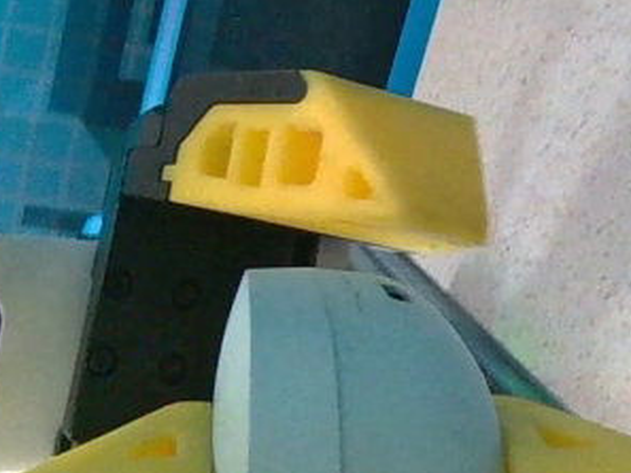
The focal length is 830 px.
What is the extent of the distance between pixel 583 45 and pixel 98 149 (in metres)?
0.43

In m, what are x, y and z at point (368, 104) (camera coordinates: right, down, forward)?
(0.008, -0.021, 0.132)

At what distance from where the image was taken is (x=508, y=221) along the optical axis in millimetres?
573

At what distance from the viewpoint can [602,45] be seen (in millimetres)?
502

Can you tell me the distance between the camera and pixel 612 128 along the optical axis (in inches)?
19.17

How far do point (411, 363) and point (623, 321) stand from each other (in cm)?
41.6

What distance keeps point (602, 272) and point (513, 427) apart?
425 millimetres

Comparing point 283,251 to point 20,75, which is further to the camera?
point 20,75

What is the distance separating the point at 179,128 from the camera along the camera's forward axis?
0.534ft

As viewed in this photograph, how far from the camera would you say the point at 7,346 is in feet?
0.60

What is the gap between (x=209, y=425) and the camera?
0.289 ft

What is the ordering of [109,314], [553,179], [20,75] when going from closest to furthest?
[109,314], [553,179], [20,75]

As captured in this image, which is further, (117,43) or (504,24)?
(117,43)

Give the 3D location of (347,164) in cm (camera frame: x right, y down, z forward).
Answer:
(0.5, -1.2, 13.0)

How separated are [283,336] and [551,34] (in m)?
0.52

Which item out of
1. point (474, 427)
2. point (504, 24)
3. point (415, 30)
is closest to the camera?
point (474, 427)

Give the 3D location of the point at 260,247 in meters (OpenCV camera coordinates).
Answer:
(-0.012, 0.002, 0.186)

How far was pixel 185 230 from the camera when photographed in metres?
0.18

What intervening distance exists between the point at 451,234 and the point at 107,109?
2.111 feet

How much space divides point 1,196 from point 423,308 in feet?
2.29

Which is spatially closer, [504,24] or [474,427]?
[474,427]

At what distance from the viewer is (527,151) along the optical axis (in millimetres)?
561

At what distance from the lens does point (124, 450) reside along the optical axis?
8.3 cm
